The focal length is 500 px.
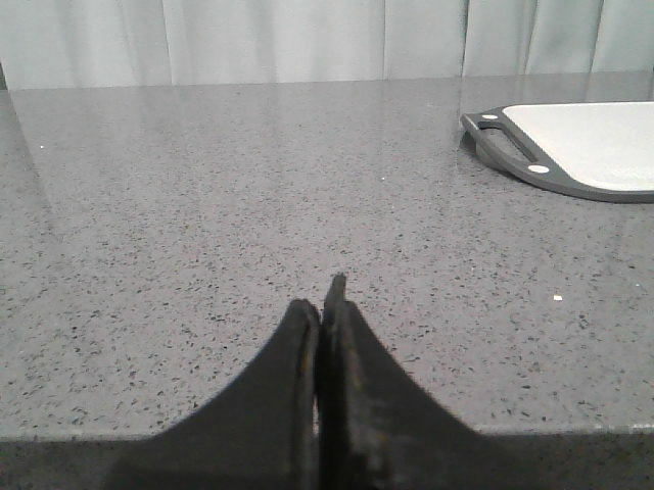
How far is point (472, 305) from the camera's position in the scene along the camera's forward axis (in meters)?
0.245

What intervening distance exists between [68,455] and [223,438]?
0.158 m

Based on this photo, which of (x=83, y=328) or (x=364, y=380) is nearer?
(x=364, y=380)

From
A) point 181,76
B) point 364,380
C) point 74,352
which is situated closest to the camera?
point 364,380

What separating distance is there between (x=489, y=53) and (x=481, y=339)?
0.605 meters

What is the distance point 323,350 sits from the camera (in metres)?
0.112

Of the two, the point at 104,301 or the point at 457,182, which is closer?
the point at 104,301

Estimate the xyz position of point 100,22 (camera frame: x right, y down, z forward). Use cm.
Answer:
(-31.8, -28.0, 70.8)

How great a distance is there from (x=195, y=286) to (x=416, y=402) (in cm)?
21.1

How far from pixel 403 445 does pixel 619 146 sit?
1.446 ft

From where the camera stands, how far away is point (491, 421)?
7.19 inches

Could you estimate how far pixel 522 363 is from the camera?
8.19 inches

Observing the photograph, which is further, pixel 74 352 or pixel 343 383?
pixel 74 352

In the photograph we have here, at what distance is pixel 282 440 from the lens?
0.063m

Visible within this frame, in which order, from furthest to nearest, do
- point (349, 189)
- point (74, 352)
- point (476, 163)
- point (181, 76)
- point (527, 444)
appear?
point (181, 76) > point (476, 163) > point (349, 189) > point (74, 352) > point (527, 444)

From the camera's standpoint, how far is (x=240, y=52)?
2.389ft

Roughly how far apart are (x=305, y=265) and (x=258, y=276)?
2.7cm

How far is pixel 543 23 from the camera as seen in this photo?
2.331 feet

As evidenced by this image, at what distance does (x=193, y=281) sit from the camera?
0.274m

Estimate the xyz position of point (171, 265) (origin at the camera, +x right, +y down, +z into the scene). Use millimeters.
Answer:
(-90, 25, 289)

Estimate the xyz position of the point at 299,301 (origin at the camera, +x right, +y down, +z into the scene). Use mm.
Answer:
(-7, 19, 118)

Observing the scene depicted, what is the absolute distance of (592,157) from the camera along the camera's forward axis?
0.404 metres

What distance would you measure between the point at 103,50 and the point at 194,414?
0.772 meters
